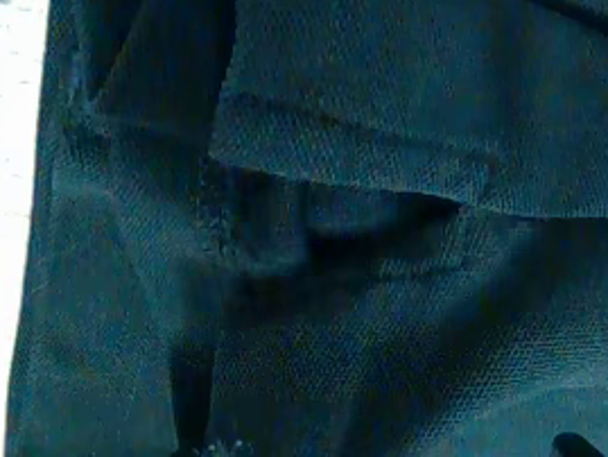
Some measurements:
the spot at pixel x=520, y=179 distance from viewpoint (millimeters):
119
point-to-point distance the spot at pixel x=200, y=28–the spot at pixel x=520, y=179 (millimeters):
56
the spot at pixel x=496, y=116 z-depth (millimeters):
116
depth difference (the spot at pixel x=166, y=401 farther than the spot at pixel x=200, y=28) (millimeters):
55
